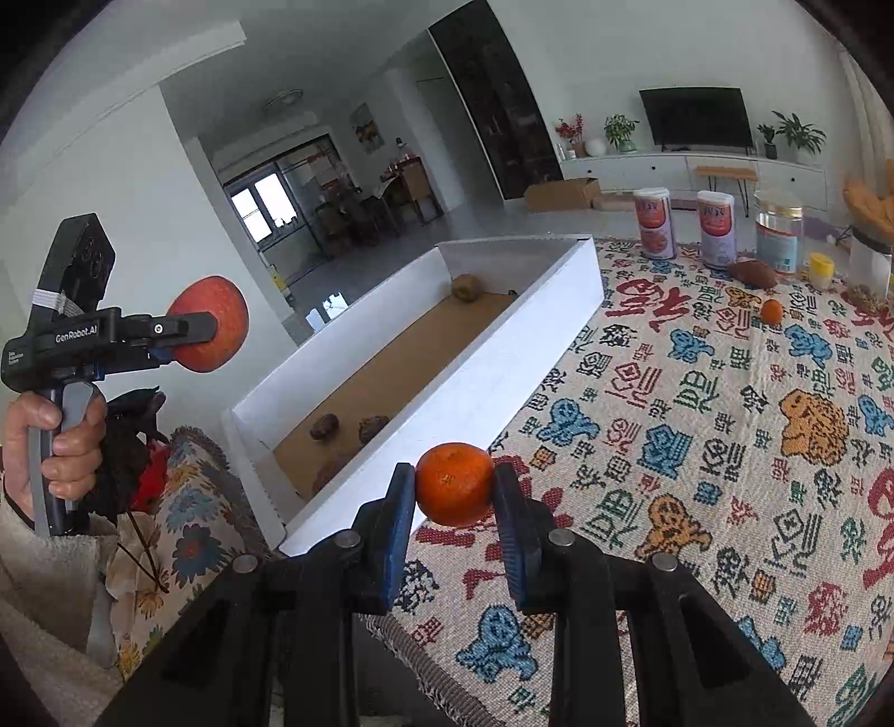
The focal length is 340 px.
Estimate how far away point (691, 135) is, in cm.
158.4
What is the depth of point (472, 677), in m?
0.174
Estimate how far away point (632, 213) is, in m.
2.052
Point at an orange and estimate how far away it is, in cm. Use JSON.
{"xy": [454, 475], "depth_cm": 11.8}
